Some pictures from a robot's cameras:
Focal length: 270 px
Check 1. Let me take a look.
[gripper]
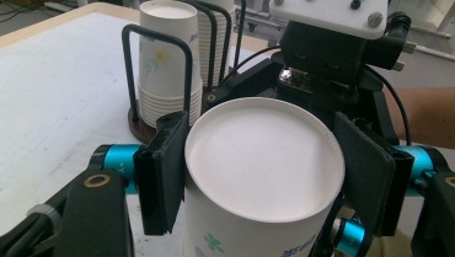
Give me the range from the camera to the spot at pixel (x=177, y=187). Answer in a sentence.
The z-distance from the camera to the spot at pixel (x=177, y=187) is 0.088 m.

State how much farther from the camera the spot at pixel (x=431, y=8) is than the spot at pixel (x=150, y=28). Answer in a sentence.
Relative to the spot at pixel (x=150, y=28), the spot at pixel (x=431, y=8) is further back by 3.038 m.

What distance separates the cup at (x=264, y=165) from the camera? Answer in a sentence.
From the lens, the cup at (x=264, y=165) is about 0.088 m away.

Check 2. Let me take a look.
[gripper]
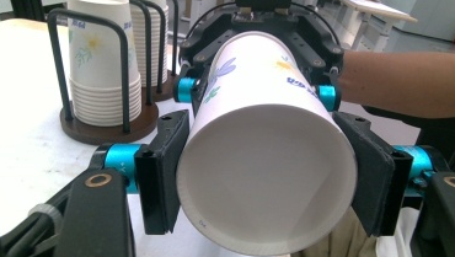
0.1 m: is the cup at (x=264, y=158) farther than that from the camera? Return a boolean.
False

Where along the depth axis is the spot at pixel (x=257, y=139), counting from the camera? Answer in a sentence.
In this image, the depth of the spot at pixel (x=257, y=139) is roughly 0.076 m.

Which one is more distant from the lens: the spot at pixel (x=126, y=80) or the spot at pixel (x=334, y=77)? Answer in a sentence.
From the camera's viewpoint, the farther of the spot at pixel (x=126, y=80) and the spot at pixel (x=334, y=77) is the spot at pixel (x=126, y=80).

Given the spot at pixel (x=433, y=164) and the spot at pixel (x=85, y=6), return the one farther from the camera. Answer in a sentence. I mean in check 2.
Of the two, the spot at pixel (x=433, y=164) and the spot at pixel (x=85, y=6), the farther is the spot at pixel (x=85, y=6).

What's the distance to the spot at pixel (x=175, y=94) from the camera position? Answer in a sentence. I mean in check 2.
From where the picture was taken, the spot at pixel (x=175, y=94) is about 0.168 m away.

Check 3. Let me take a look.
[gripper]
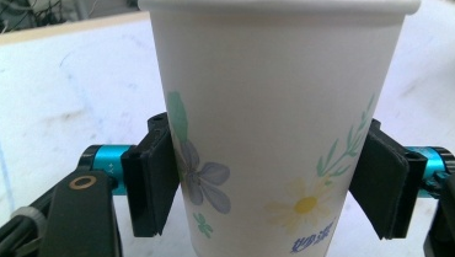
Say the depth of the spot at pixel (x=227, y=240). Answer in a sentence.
The photo places the spot at pixel (x=227, y=240) at a depth of 0.082 m.

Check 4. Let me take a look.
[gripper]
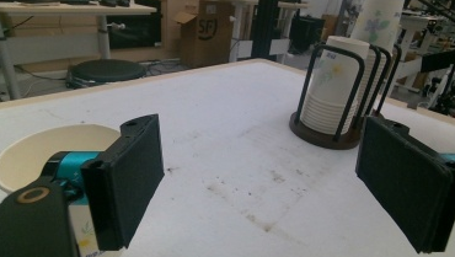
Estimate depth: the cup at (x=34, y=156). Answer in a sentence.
The estimated depth of the cup at (x=34, y=156) from the camera is 0.172 m.

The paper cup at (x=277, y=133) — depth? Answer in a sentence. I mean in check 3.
The range from the camera to the paper cup at (x=277, y=133) is 0.061 m.

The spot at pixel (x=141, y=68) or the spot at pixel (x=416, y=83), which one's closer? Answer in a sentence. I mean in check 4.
Of the two, the spot at pixel (x=416, y=83) and the spot at pixel (x=141, y=68), the one nearest the camera is the spot at pixel (x=141, y=68).

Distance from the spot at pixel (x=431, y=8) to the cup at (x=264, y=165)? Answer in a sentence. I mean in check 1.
A string stretched from the cup at (x=264, y=165) to the spot at pixel (x=431, y=8) would measure 4.381 m.

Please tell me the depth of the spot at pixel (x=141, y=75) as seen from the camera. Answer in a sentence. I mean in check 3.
The spot at pixel (x=141, y=75) appears at a camera distance of 0.229 m.

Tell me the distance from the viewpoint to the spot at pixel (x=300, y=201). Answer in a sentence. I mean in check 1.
From the look of it, the spot at pixel (x=300, y=201) is 0.079 m from the camera.

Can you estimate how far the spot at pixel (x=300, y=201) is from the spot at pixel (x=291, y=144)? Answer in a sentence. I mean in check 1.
Between the spot at pixel (x=291, y=144) and the spot at pixel (x=300, y=201), the distance is 0.022 m.

